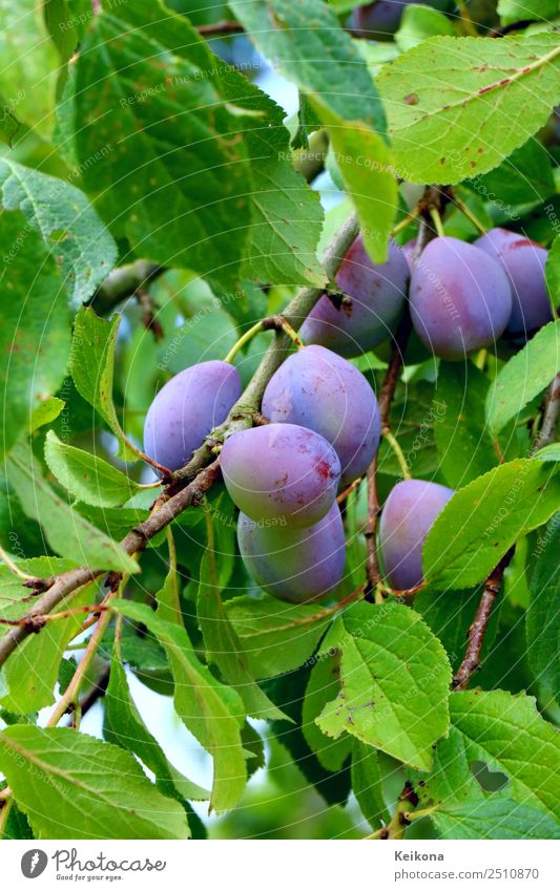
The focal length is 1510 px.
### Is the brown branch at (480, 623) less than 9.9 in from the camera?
No.

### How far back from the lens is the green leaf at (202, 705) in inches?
17.4 in.

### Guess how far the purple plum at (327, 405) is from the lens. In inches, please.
19.6 in.

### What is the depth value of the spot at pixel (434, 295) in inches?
22.7 in.

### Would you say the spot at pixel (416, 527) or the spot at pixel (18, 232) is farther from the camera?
The spot at pixel (416, 527).

